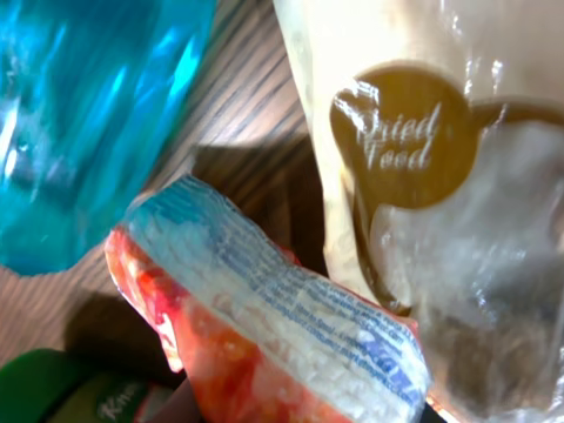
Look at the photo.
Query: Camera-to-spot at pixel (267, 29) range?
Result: 7.6 centimeters
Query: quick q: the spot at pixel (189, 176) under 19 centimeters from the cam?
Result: Yes
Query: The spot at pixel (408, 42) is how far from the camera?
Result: 7.2 centimeters
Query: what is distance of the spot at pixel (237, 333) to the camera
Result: 7.4 centimeters
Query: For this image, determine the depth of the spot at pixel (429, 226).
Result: 8.9 centimeters
